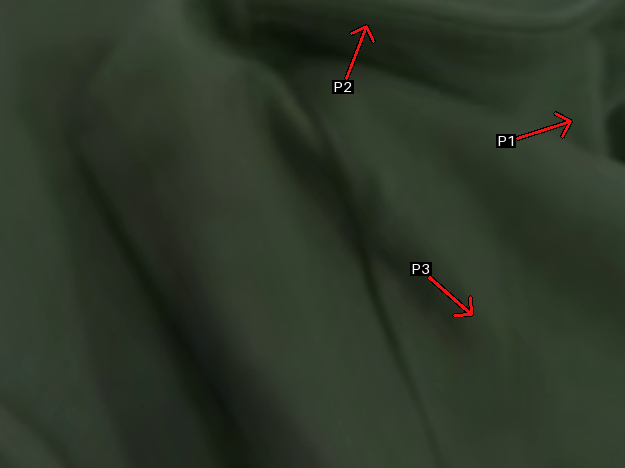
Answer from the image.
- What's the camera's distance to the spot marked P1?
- 33cm
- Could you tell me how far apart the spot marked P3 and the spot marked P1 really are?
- 8cm
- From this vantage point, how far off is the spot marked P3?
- 28cm
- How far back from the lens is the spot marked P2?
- 32cm
